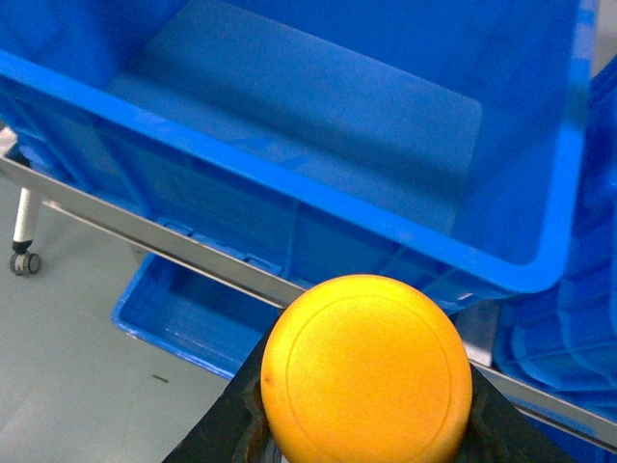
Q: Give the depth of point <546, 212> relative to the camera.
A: Relative to the camera, point <546, 212> sits at a depth of 0.215 m.
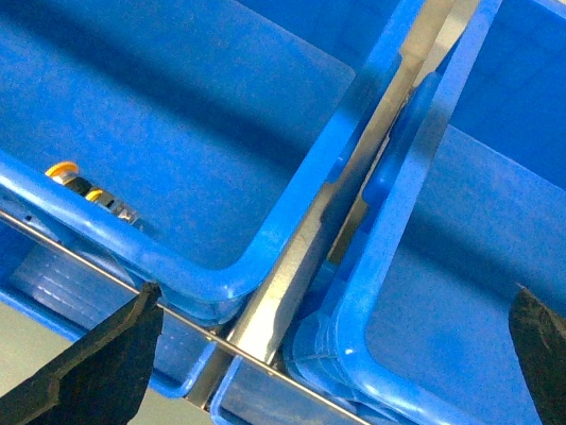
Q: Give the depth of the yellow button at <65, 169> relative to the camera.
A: Relative to the camera, the yellow button at <65, 169> sits at a depth of 0.351 m.
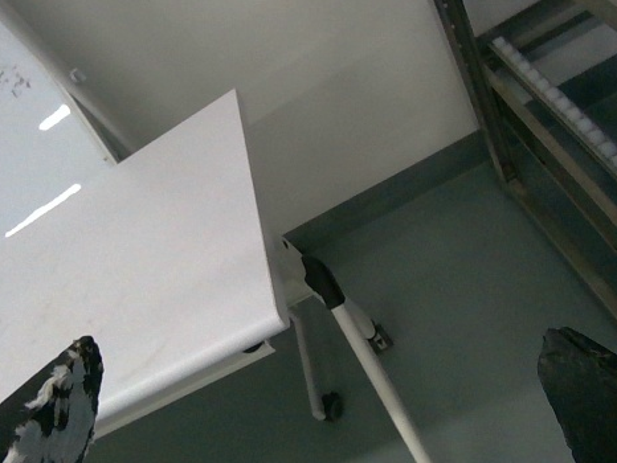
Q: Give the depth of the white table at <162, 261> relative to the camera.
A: Relative to the camera, the white table at <162, 261> sits at a depth of 0.638 m.
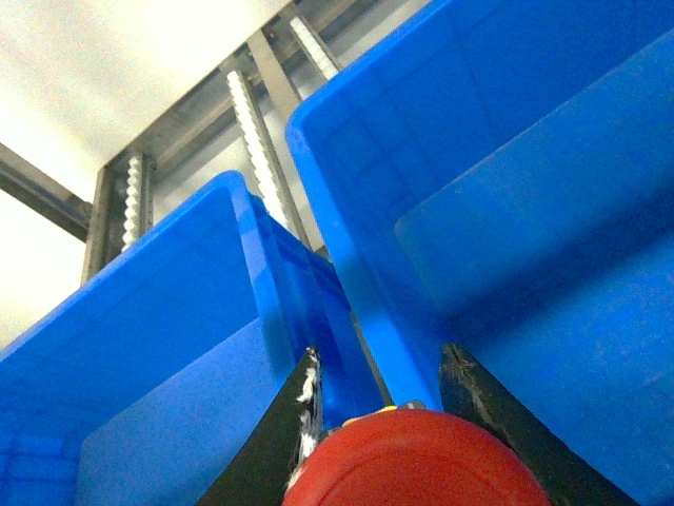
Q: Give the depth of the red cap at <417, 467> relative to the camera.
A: Relative to the camera, the red cap at <417, 467> sits at a depth of 0.061 m.
